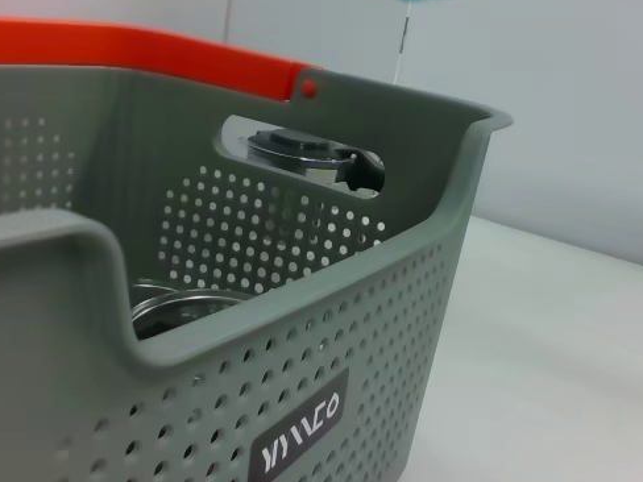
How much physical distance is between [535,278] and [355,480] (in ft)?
1.580

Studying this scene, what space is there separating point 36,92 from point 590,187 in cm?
63.7

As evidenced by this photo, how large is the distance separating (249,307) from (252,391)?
0.030 m

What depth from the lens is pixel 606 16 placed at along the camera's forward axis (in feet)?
2.760

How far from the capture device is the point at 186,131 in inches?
18.71

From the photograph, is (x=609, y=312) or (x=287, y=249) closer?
(x=287, y=249)

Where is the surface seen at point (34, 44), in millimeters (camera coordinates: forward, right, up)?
(423, -151, 104)

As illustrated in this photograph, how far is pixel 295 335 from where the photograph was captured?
0.767ft

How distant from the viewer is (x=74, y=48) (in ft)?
1.452

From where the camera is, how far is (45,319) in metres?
0.148

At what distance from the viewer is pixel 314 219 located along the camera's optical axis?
0.450m

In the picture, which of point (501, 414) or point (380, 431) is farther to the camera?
point (501, 414)

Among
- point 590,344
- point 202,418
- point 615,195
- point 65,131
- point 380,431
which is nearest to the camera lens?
point 202,418

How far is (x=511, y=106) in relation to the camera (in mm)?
908

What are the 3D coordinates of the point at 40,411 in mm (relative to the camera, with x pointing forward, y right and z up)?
(157, -54, -33)

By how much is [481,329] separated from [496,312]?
4.4cm

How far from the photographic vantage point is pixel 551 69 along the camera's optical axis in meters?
0.880

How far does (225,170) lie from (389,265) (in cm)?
23.1

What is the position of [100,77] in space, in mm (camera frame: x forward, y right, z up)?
(460, -127, 95)

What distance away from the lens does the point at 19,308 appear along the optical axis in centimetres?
14.2

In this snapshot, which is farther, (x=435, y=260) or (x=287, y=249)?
(x=287, y=249)

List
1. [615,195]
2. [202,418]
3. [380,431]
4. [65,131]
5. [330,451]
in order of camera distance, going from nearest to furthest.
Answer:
1. [202,418]
2. [330,451]
3. [380,431]
4. [65,131]
5. [615,195]

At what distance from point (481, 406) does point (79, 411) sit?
14.78 inches
